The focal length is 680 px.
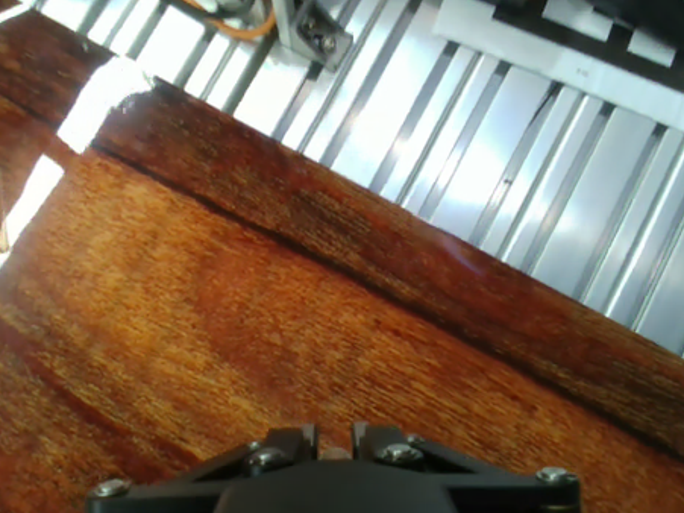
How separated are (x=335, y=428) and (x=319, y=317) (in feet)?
0.24

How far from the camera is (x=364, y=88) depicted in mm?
494

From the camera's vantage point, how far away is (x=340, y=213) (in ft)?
1.57

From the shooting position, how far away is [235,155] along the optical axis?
48.4 cm

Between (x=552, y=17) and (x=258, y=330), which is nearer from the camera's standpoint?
(x=258, y=330)

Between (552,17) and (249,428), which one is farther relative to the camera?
(552,17)

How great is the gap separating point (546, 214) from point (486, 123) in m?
0.08

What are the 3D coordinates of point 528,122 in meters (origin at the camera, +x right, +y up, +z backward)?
(0.134, 0.097, -0.492)

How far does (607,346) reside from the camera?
0.47 meters

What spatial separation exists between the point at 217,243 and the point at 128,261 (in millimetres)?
62

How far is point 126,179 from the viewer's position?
0.48 meters

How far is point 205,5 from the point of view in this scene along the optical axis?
498 millimetres

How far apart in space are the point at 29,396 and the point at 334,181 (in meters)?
0.25

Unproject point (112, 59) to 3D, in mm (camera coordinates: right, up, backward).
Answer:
(-164, 141, -491)

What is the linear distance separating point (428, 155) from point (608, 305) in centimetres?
16.3

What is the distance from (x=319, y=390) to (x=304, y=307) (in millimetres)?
57

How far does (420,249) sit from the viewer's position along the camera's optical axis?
1.564 ft

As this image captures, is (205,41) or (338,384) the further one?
(205,41)

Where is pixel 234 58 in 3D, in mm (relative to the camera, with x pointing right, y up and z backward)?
(-78, 143, -496)

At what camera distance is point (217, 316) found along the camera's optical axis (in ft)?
1.54

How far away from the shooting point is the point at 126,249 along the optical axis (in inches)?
18.67
